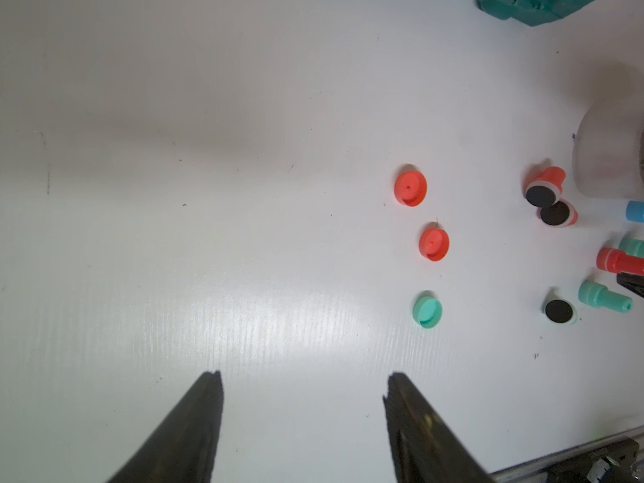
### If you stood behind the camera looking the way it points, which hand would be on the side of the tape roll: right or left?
right

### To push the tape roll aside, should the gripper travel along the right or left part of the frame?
right

